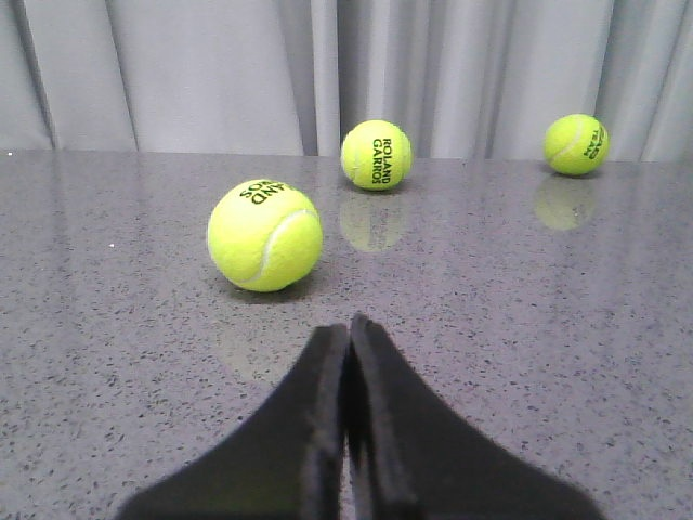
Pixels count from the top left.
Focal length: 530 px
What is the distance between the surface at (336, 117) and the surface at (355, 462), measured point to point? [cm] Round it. 56 centimetres
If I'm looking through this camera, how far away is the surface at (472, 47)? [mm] 603 millimetres
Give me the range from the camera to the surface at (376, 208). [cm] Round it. 47 centimetres
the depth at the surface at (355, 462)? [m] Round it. 0.10 metres
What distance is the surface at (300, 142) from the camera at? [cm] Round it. 64 centimetres
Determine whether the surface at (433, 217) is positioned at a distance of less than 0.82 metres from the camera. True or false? True
